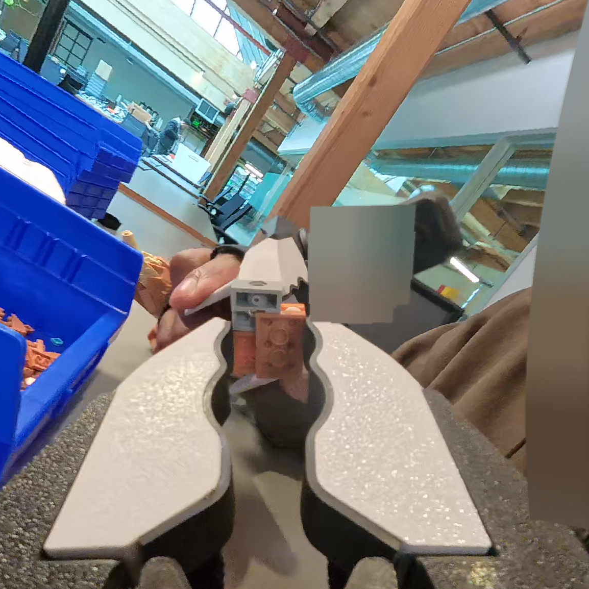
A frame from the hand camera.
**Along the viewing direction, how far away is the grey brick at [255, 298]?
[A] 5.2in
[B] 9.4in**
A

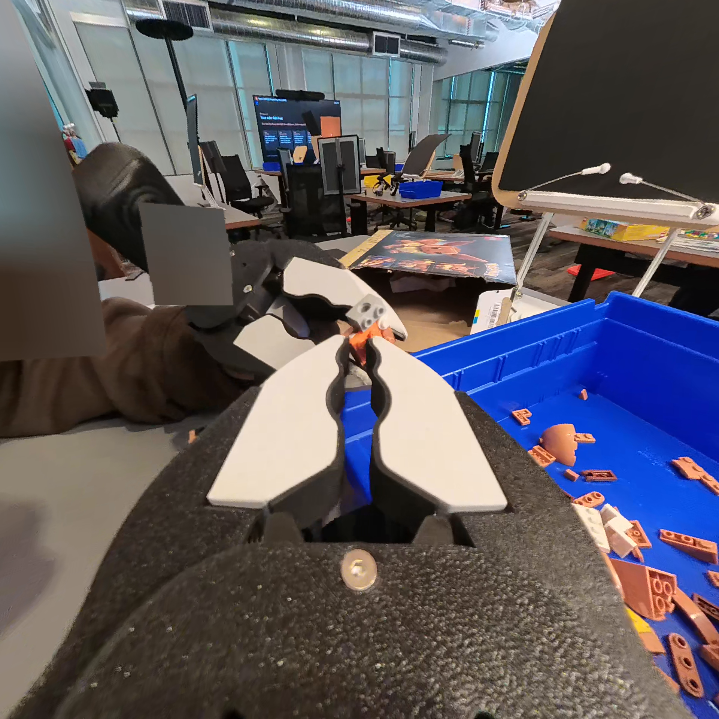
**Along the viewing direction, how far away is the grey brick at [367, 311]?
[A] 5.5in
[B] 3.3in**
A

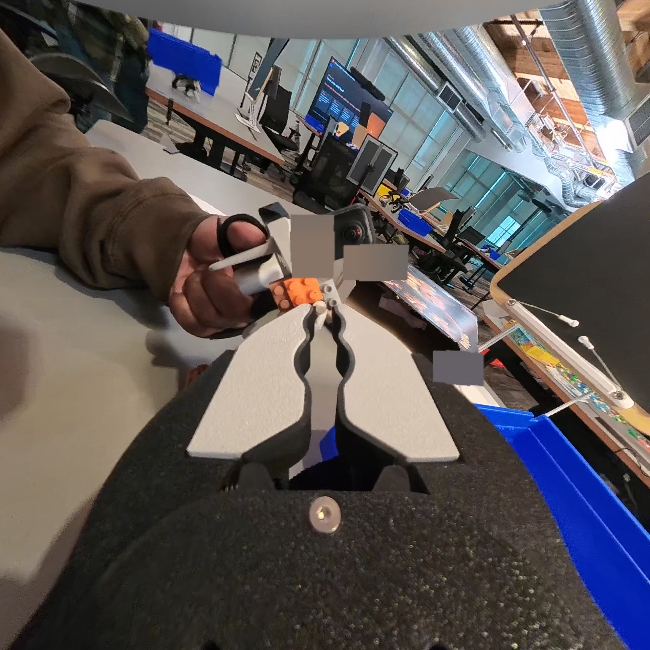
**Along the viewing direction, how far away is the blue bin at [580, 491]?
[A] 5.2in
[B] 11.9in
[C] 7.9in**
B

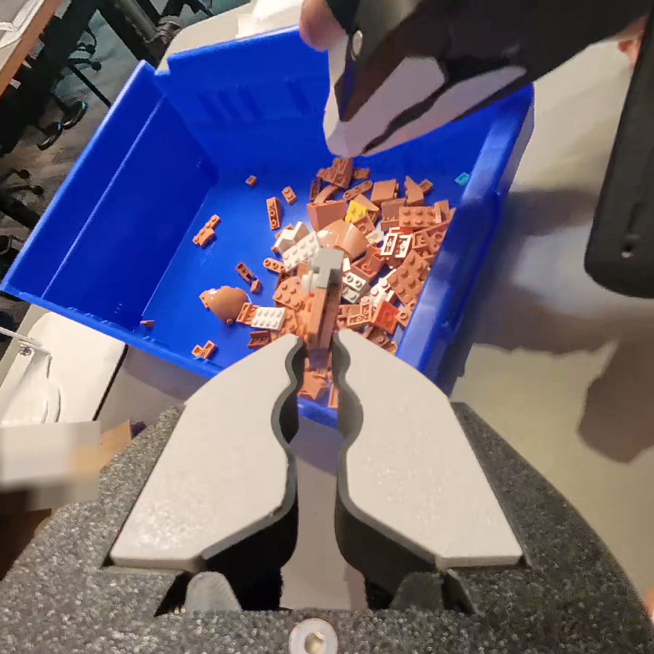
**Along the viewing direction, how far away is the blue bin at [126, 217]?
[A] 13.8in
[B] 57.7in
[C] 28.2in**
A

